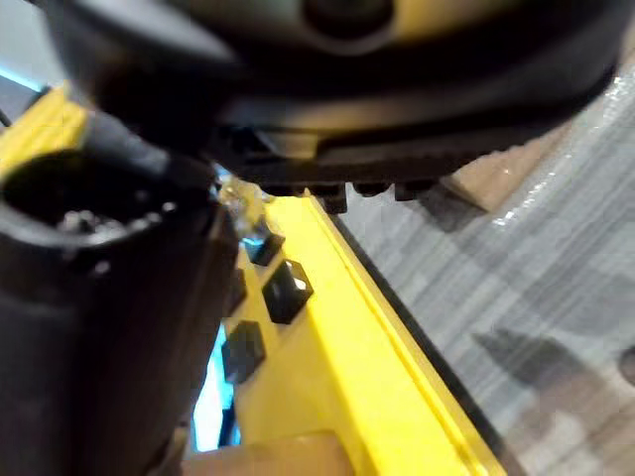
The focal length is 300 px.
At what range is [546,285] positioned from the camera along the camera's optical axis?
1.930ft

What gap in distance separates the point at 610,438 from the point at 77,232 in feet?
2.320

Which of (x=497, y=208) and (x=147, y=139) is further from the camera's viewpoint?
(x=497, y=208)

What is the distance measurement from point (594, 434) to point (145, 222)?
0.701m

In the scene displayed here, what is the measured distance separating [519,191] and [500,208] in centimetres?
5.2

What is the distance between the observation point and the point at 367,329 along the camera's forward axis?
559 millimetres

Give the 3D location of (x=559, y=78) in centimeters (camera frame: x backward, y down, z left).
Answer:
(-4.1, -2.3, -3.2)

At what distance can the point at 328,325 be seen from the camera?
61.7 cm

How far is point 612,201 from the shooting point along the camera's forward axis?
0.555m

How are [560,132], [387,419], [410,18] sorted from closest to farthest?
[410,18]
[387,419]
[560,132]

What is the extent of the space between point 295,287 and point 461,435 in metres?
0.394

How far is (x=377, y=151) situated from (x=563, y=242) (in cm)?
71.2

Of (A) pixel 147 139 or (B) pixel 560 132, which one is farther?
(B) pixel 560 132

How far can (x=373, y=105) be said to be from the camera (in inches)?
1.62

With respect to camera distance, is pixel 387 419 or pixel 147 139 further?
pixel 387 419

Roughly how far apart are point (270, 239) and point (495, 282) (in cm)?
53.9

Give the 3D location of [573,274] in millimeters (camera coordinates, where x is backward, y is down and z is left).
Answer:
(-564, 57, -469)

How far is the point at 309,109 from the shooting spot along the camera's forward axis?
0.042m

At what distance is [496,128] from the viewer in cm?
4.6

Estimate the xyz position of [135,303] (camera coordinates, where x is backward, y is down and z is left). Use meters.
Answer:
(-0.044, 0.009, 0.027)

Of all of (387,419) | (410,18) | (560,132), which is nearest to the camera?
(410,18)

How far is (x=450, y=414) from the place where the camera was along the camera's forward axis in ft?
1.440

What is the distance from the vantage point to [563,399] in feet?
1.685
